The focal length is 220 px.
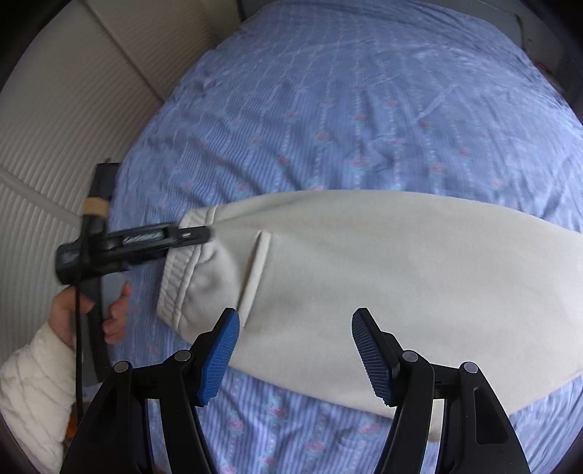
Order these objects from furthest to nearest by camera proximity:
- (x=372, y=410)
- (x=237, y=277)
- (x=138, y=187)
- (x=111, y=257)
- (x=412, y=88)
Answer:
(x=138, y=187) > (x=412, y=88) > (x=237, y=277) > (x=372, y=410) > (x=111, y=257)

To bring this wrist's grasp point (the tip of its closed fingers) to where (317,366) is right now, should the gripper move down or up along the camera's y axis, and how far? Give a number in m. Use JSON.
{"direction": "down", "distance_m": 0.073}

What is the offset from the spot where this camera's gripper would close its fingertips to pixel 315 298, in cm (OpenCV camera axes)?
(1.8, 1.1, 7.9)

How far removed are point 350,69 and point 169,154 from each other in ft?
1.33

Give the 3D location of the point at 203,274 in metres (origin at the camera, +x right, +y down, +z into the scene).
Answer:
(-0.099, 0.028, 0.225)

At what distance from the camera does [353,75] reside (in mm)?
324

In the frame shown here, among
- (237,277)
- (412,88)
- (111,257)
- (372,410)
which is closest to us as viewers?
(111,257)

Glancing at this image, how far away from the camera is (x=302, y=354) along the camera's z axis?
7.62 inches

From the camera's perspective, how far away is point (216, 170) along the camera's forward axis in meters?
0.32

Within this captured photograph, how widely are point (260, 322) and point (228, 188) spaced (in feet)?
0.62

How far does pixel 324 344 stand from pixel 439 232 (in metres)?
0.16

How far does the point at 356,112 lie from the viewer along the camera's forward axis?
0.945ft

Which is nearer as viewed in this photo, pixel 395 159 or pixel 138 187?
pixel 395 159

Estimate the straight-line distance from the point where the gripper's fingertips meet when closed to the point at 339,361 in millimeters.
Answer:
96

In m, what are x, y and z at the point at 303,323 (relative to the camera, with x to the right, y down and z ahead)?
(0.008, 0.070, 0.202)

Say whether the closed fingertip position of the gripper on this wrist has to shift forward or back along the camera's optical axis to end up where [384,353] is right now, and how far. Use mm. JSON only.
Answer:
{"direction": "back", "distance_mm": 54}

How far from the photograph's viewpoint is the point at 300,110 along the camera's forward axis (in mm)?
315

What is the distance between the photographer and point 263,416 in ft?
0.66

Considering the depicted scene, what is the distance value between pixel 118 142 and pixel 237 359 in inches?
50.25

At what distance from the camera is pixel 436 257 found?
0.19 m

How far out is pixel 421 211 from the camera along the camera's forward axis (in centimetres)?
21.3

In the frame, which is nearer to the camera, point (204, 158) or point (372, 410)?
point (372, 410)

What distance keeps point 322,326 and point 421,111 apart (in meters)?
0.34

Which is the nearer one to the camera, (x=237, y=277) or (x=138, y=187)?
(x=237, y=277)

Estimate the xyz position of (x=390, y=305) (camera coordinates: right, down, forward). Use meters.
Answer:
(0.088, 0.053, 0.192)

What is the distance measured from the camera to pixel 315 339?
0.642 feet

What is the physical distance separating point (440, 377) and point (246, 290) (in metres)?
0.19
